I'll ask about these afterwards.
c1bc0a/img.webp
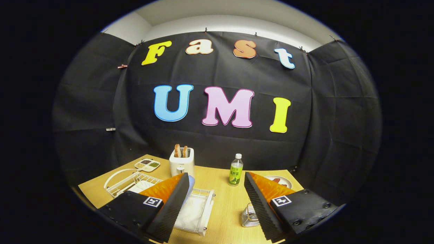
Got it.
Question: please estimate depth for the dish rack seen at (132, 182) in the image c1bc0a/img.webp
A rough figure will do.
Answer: 15 in.

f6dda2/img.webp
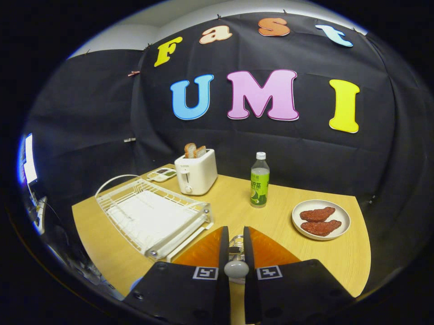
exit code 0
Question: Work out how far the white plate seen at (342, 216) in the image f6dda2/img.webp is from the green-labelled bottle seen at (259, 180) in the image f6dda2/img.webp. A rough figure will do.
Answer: 12 in.

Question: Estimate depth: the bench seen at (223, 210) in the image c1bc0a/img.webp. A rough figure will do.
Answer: 13 in.

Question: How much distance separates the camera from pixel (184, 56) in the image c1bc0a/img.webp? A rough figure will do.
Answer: 29 in.

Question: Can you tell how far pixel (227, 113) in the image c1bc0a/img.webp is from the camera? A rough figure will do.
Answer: 30 in.

